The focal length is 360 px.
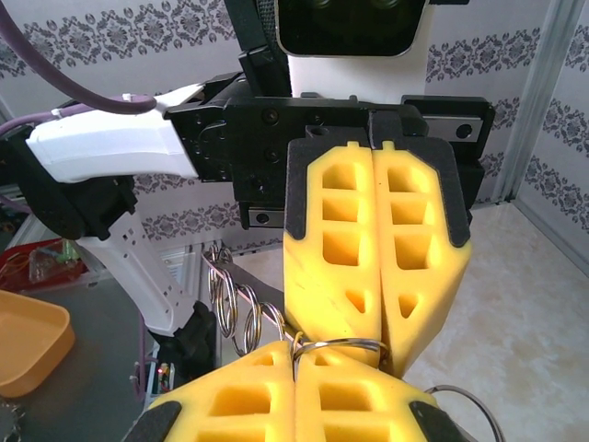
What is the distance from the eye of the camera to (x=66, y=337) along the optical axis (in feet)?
2.207

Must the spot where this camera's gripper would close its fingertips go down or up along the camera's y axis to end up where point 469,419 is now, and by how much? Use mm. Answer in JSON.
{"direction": "down", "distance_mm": 249}

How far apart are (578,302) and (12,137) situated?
857 millimetres

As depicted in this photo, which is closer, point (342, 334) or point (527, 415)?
point (342, 334)

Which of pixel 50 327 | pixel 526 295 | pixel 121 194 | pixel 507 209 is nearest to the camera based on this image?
pixel 121 194

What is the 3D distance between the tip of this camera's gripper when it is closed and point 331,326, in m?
0.013

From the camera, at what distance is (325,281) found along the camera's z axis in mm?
91

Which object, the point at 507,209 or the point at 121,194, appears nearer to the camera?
the point at 121,194

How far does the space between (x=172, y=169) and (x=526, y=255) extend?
0.740 m

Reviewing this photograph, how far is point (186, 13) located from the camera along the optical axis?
1.898ft

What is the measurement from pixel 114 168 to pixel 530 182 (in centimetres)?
89.1

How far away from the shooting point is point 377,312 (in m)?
0.088

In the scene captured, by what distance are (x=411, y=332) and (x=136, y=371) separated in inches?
26.86

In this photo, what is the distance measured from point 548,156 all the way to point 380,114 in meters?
0.847

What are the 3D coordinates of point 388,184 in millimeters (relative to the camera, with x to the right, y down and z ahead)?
(29, -12, 110)

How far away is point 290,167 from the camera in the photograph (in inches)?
4.35

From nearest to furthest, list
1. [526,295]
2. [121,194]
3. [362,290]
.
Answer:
[362,290]
[121,194]
[526,295]

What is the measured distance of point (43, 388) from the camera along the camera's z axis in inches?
25.21

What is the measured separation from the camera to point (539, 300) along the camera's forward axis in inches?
25.81

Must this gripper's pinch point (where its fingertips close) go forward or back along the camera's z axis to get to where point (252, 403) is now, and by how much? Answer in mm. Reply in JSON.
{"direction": "back", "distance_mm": 21}

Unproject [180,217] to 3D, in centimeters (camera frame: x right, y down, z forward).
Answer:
(-26.2, -1.6, 83.1)

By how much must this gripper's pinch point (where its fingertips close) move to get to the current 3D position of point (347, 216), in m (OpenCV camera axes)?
(0.015, -0.038, 0.012)

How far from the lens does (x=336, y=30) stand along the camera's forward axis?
108 mm

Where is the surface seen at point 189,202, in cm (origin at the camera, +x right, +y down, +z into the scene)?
(-23.6, -5.1, 80.7)

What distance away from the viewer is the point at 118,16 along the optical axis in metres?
0.566

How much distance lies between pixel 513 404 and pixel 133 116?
0.624 meters

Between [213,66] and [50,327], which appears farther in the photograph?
[50,327]
